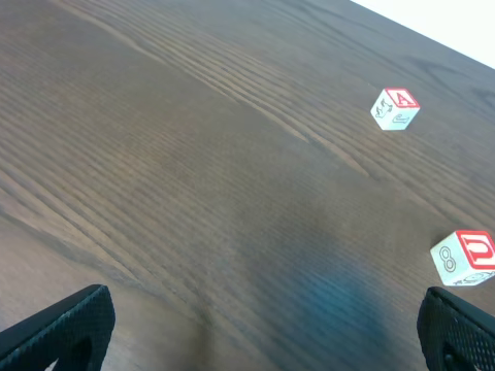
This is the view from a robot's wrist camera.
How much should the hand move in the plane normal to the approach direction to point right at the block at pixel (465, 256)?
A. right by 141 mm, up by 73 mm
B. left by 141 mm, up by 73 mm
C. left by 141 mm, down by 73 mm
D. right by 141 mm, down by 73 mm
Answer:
D. right by 141 mm, down by 73 mm
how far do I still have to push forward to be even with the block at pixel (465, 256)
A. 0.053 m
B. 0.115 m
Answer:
B. 0.115 m
